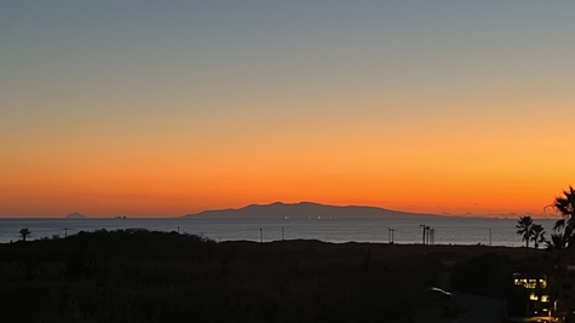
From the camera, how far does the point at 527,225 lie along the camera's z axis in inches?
2980

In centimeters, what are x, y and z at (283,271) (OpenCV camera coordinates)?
(-19, 562, 4389)

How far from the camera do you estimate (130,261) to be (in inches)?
1844

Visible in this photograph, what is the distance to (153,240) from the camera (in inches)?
2592

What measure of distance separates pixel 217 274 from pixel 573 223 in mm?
15781

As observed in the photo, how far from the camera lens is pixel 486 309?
53.8 meters

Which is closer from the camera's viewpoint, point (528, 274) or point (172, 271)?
point (172, 271)

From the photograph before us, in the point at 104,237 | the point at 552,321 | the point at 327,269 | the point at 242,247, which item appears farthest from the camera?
the point at 242,247

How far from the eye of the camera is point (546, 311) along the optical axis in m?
44.8

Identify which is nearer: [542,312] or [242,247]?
[542,312]

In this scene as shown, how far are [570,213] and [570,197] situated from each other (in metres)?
0.68

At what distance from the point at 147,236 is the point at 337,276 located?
95.7 ft

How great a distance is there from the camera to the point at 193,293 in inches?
1014

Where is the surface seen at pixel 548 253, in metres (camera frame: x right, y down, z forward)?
(11.80, 4.16, 38.59)

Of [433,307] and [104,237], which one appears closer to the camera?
[433,307]

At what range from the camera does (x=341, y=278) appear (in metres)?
40.7

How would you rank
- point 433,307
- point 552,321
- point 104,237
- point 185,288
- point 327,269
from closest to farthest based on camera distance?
point 185,288 → point 552,321 → point 327,269 → point 433,307 → point 104,237

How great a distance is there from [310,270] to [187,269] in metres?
6.94

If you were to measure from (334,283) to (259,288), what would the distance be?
276 inches

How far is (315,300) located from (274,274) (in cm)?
1048

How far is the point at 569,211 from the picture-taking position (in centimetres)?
3055

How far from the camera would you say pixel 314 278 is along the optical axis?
39.4 metres

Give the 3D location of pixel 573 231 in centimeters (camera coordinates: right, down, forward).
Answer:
(1010, 248, 3020)
